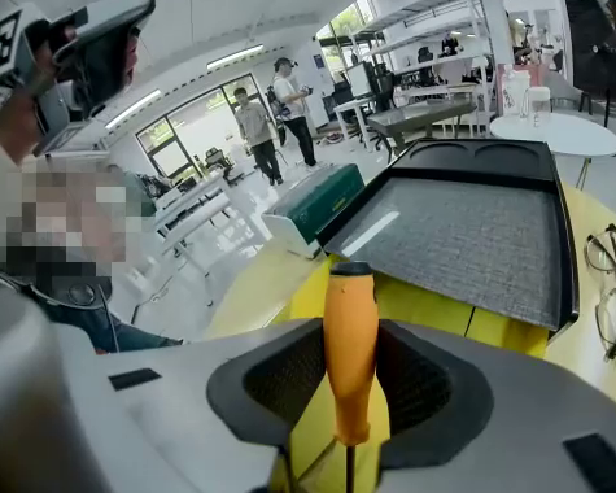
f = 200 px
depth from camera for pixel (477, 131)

1.66 metres

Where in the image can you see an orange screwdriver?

(350, 341)

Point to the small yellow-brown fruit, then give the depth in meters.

not visible

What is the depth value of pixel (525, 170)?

0.12 metres

